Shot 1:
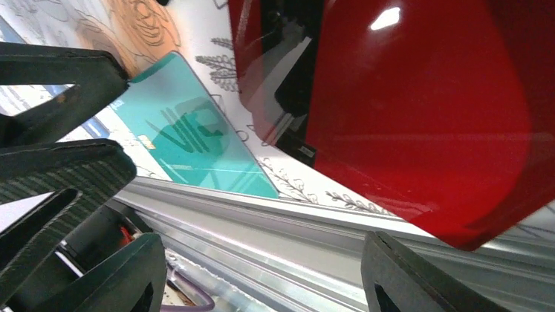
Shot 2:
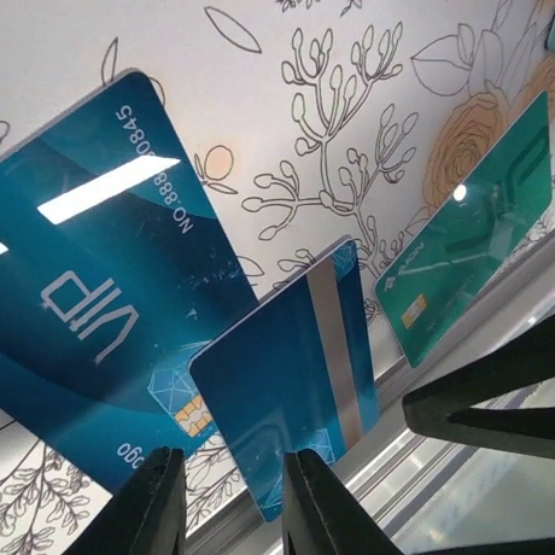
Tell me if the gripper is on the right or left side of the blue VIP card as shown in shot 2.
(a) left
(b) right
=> (b)
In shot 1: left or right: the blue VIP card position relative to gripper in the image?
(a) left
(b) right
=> (a)
